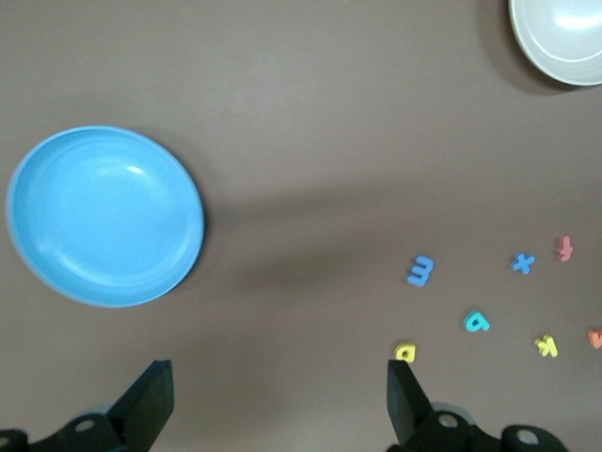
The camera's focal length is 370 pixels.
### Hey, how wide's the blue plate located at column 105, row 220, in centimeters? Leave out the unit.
20

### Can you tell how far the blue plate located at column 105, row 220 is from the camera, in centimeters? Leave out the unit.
40

